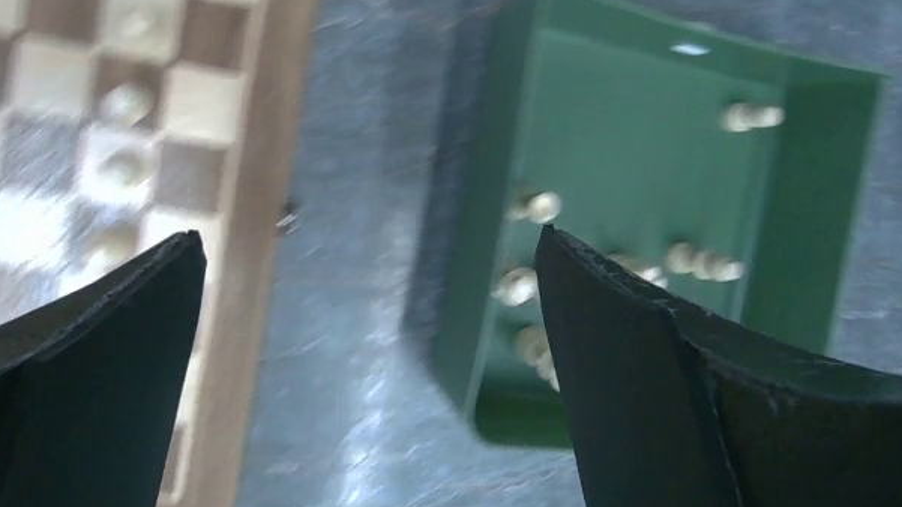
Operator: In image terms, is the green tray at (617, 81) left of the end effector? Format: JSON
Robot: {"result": false}
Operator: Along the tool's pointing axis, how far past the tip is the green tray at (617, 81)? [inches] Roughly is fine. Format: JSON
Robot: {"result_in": 7}
